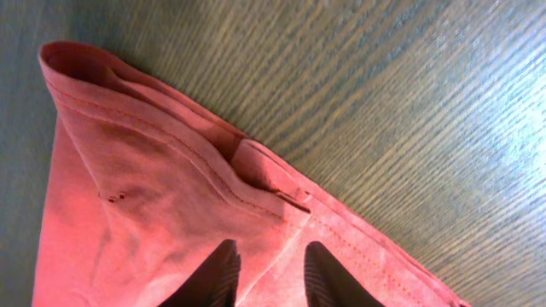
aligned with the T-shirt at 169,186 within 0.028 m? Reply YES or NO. NO
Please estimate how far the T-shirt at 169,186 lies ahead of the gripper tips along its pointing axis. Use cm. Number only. 4.7
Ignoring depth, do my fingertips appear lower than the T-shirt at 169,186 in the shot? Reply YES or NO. YES
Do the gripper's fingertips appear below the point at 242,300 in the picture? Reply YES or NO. NO
